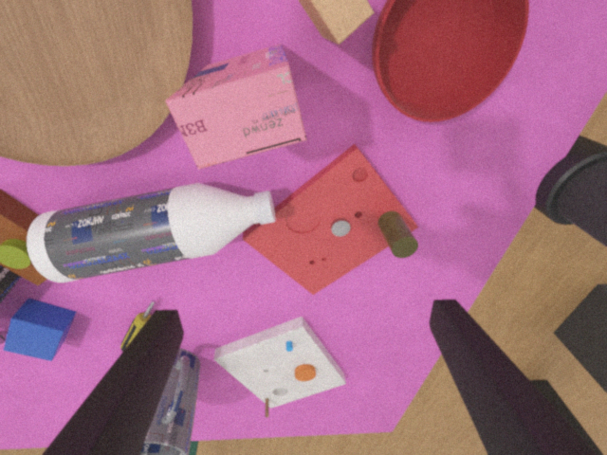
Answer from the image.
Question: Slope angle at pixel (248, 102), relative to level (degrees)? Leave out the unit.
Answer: 0

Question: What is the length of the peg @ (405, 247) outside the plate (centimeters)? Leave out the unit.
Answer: 4.7

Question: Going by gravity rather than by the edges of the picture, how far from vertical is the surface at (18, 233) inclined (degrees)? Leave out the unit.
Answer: 89

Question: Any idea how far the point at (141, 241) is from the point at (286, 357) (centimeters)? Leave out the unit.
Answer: 29.2

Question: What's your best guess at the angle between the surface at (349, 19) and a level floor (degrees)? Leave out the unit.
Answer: 0

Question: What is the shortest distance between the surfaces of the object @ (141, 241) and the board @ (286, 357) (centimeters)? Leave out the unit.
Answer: 18.1

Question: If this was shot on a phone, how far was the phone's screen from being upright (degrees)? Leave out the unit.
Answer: 55

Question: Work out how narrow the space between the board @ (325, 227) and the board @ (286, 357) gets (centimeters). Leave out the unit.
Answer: 5.7

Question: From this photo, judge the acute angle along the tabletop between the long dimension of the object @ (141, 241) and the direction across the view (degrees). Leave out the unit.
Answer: 10

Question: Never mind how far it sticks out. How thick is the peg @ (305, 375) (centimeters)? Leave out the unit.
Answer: 3.3

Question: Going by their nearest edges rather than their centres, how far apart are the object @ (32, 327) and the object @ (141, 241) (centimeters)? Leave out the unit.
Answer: 11.0

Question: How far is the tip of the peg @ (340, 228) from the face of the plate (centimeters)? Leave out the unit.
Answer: 0.6

